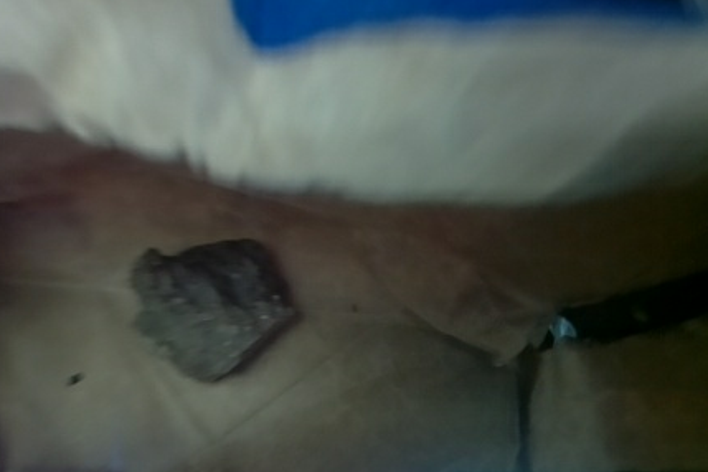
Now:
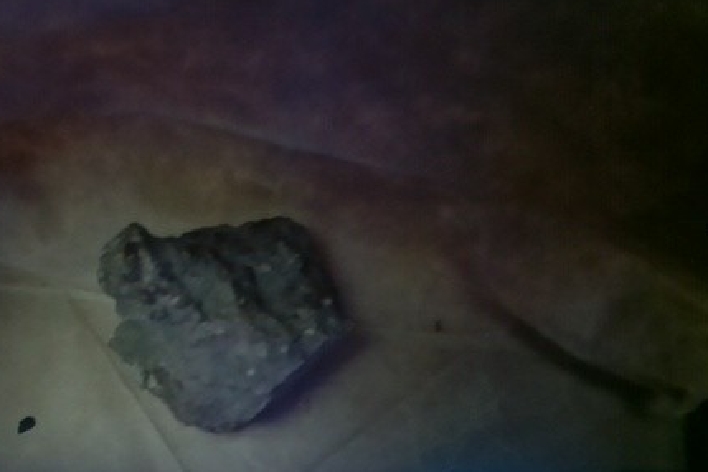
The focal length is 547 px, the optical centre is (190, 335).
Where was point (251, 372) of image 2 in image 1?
[228, 343]
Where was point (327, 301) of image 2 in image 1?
[276, 296]
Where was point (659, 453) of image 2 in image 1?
[497, 392]
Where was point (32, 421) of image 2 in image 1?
[78, 377]
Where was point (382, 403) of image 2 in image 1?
[314, 361]
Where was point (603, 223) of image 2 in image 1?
[451, 246]
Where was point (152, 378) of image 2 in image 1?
[163, 347]
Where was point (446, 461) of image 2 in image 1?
[354, 398]
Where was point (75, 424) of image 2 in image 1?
[109, 379]
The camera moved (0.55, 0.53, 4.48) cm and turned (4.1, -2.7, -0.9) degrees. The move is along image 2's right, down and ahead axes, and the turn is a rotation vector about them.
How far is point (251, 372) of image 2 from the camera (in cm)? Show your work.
In image 1: (228, 343)
Lens distortion: small
With the camera's turn undone = (228, 343) rotated by (-4.1, 2.7, 0.9) degrees = (254, 383)
Parallax in y = 383 - 372 = 11 px
Pixels from centre = 383 - 335 = 48 px
Depth = (focal length * move down - pixels from centre * move ahead) / parallax = (547 * 0.53 - 48 * 4.48) / 11 = (289.91 - 215.04) / 11 = 74.87 / 11 = 6.8 cm
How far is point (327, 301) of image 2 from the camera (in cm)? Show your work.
In image 1: (276, 296)
Lens distortion: small
With the camera's turn undone = (276, 296) rotated by (-4.1, 2.7, 0.9) degrees = (303, 337)
Parallax in y = 337 - 301 = 36 px
Pixels from centre = 337 - 335 = 2 px
Depth = (focal length * move down - pixels from centre * move ahead) / parallax = (547 * 0.53 - 2 * 4.48) / 36 = (289.91 - 8.96) / 36 = 280.95 / 36 = 7.8 cm
